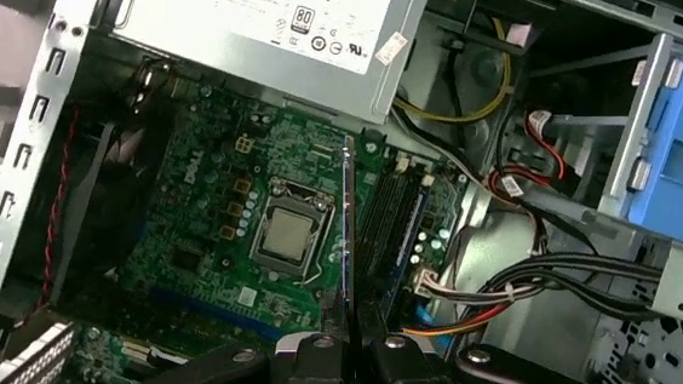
Q1. Give your best guess for how wide the CPU socket is. Use a full sentence.
A1. A grasp on the CPU socket requires a jaw opening of about 5.0 cm.

Q2. Let me know the depth of the CPU socket. Use a full sentence.
A2. From the viewpoint of this photo, the CPU socket is 35.7 cm away.

